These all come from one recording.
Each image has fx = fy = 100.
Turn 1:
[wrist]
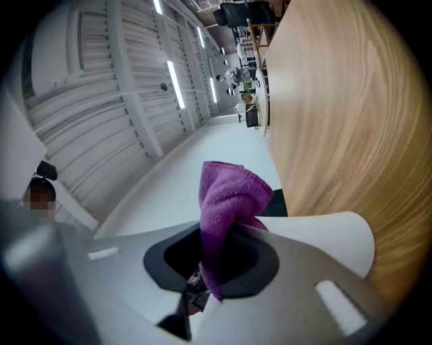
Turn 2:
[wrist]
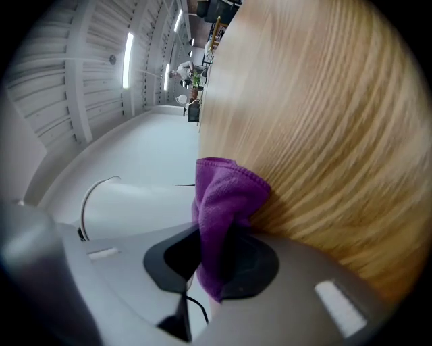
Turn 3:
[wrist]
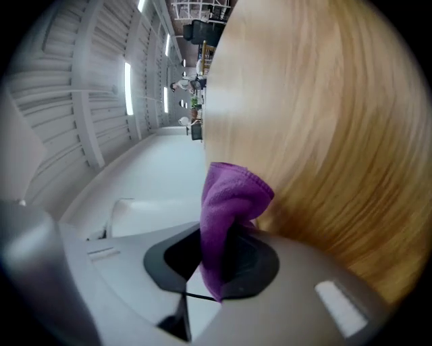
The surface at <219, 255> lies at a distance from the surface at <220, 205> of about 49 mm.
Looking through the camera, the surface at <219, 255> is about 76 mm away.
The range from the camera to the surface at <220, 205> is 77 mm.
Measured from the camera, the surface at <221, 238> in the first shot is 68 mm away.
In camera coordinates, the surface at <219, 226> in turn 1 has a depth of 67 mm.
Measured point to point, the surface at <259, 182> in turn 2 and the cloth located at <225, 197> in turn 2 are 31 mm apart.
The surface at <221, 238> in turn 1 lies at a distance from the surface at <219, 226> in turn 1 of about 11 mm.
